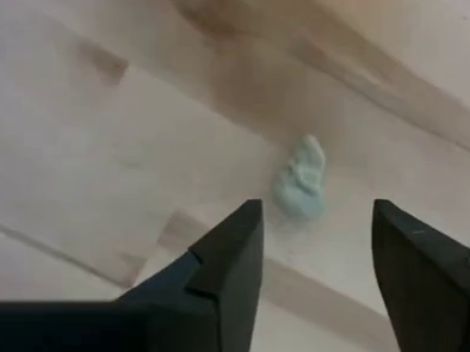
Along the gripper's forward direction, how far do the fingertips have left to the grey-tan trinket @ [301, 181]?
5.5 centimetres
